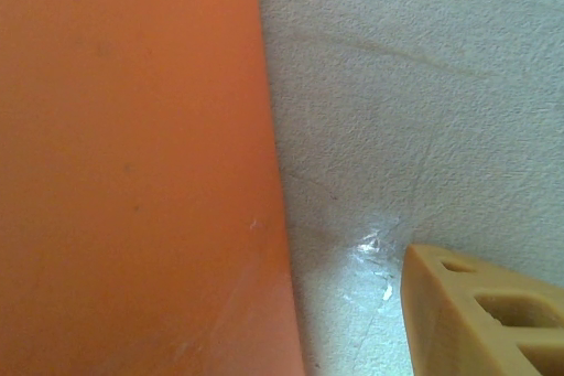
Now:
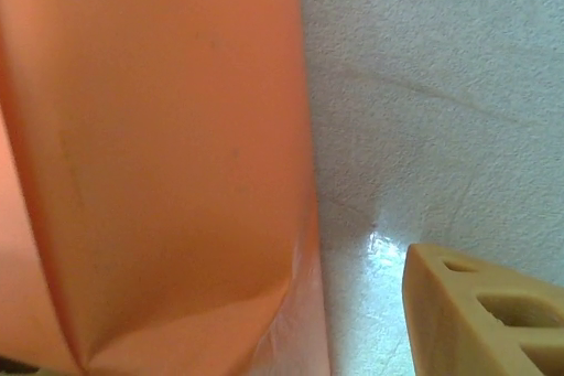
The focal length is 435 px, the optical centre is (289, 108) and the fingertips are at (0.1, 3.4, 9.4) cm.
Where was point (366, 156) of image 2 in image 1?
[321, 123]
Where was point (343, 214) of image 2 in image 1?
[303, 188]
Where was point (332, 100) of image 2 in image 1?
[282, 67]
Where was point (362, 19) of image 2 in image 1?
out of view
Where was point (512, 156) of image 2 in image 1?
[471, 111]
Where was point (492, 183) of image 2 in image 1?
[453, 143]
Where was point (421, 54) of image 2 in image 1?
[368, 9]
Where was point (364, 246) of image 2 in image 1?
[327, 221]
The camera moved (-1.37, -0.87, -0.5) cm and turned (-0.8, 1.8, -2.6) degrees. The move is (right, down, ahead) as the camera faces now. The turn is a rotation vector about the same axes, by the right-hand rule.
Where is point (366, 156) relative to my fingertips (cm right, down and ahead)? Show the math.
Same point in image 1: (321, 123)
Lens distortion: small
Corrected for the turn = (321, 123) rotated by (0.8, -1.8, 2.6) degrees = (307, 118)
Parallax in x = 307 − 366 = -59 px
Pixels from centre = 307 − 289 = 18 px
Depth = (focal length × move right − pixels from centre × move ahead) ÷ parallax = (435 × (-1.37) − 18 × (-0.5)) ÷ (-59) = (-595.95 − (-9)) ÷ (-59) = -586.95 ÷ (-59) = 9.9 cm
Right of the camera = (x − centre x) × depth ÷ focal length = (366 − 289) × 9.9 ÷ 435 = 1.8 cm
Down from the camera = (y − centre y) × depth ÷ focal length = (156 − 108) × 9.9 ÷ 435 = 1.1 cm
Offset = (right, down, depth) − fingertips = (1.8, 1.1, 9.9) − (0.1, 3.4, 9.4) = (1.7, -2.3, 0.5) cm
Between the fingers? no
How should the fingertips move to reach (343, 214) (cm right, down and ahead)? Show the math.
Same point in image 1: (303, 188)
Lens distortion: small
Corrected for the turn = (303, 188) rotated by (0.8, -1.8, 2.6) degrees = (286, 182)
Parallax in x = 286 − 343 = -57 px
Pixels from centre = 286 − 289 = -3 px
Depth = (focal length × move right − pixels from centre × move ahead) ÷ parallax = (435 × (-1.37) − (-3) × (-0.5)) ÷ (-57) = (-595.95 − 1.5) ÷ (-57) = -597.45 ÷ (-57) = 10.5 cm
Right of the camera = (x − centre x) × depth ÷ focal length = (343 − 289) × 10.5 ÷ 435 = 1.3 cm
Down from the camera = (y − centre y) × depth ÷ focal length = (214 − 108) × 10.5 ÷ 435 = 2.6 cm
Offset = (right, down, depth) − fingertips = (1.3, 2.6, 10.5) − (0.1, 3.4, 9.4) = (1.2, -0.8, 1.1) cm
Between the fingers? maybe
